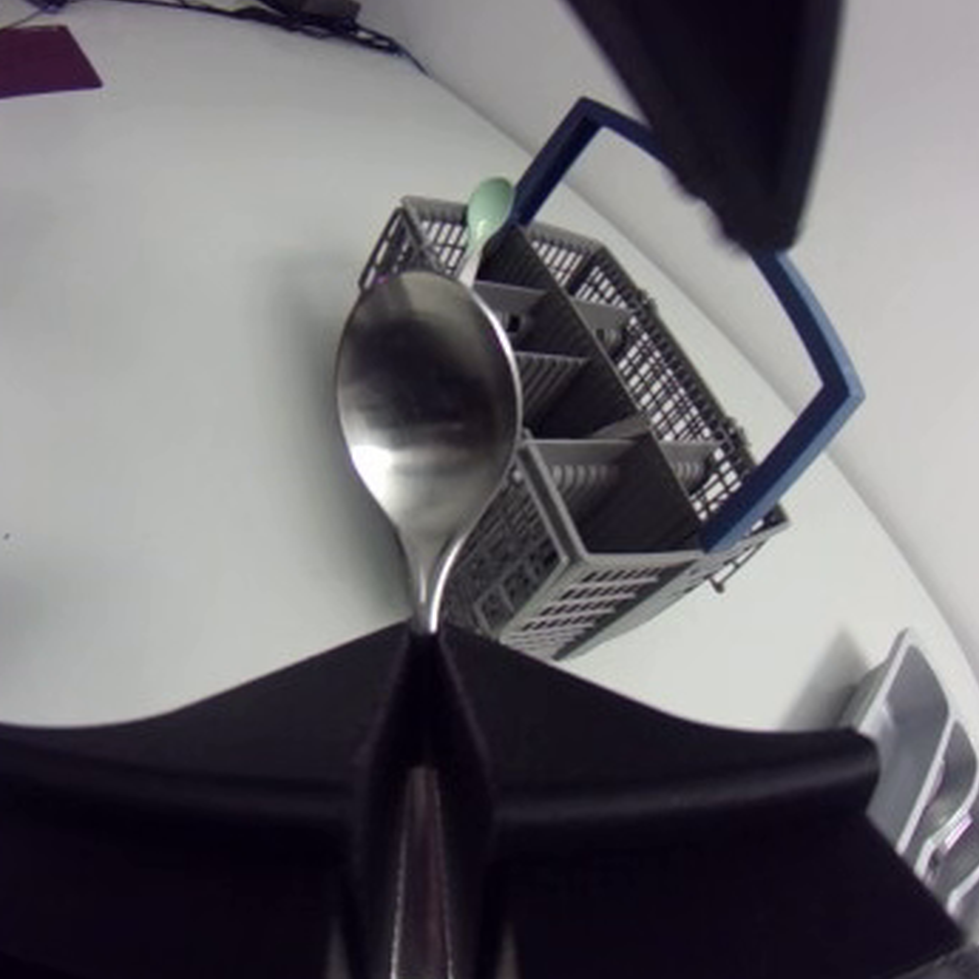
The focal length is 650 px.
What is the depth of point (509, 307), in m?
0.327
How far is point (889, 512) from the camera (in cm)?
61.4
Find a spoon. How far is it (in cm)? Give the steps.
Location: (429, 375)
Edge pixels: (359, 472), (520, 419)
Size in the image = sqrt((520 - 359)**2 + (472 - 419)**2) = 169 px
Real size ~ 2.7 cm
Distance = focal length * real size / size in the image = 650 * 2.7 / 169 = 10.4 cm
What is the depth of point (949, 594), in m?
0.570
